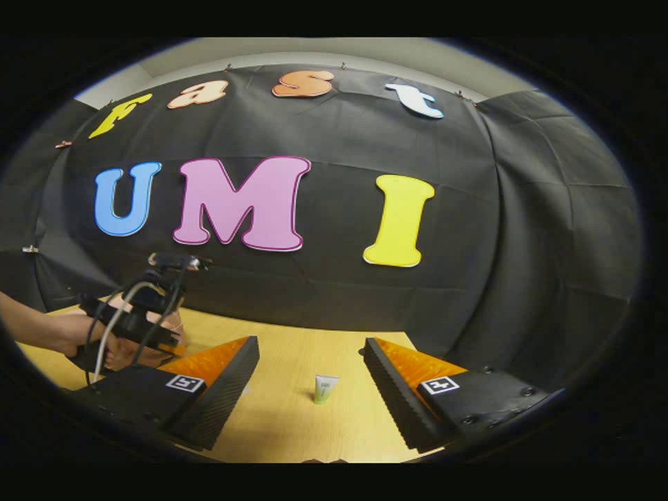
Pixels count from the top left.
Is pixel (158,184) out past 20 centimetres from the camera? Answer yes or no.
yes

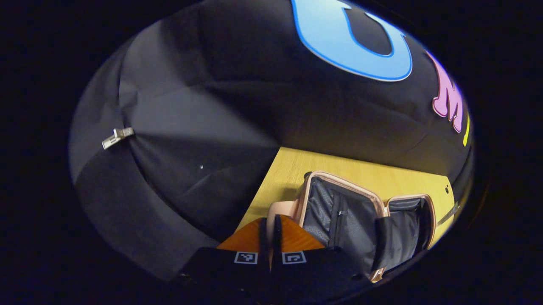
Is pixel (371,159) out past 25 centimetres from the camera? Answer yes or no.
yes

